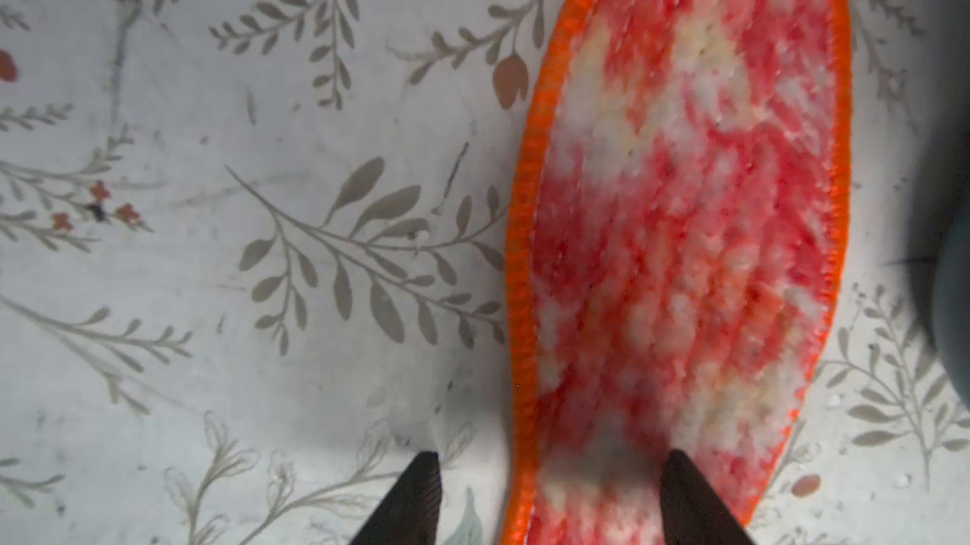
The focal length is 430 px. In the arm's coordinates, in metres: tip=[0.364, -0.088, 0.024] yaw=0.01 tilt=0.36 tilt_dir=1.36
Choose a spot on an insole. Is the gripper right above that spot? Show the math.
Insole: pixel (682, 193)
Spot straight below the gripper: (546, 454)
Offset right in the image ≈ 0.031 m
Offset up in the image ≈ 0.059 m
Image right, in the arm's axes = (cos(yaw), sin(yaw)) = (cos(0.01), sin(0.01)) = (1.000, 0.010)
Image up, in the arm's axes = (-sin(yaw), cos(yaw)) = (-0.010, 1.000)
Move = offset right × image right + offset up × image up = 0.031 × (1.000, 0.010) + 0.059 × (-0.010, 1.000) = (0.030, 0.059) m
Goal = tip + move = (0.364, -0.088) + (0.030, 0.059) = (0.394, -0.029) m
Distance to move = √(0.030² + 0.059²) = 0.066 m
Lined up (within 0.02 m)? 0.066 ≥ 0.02, so no
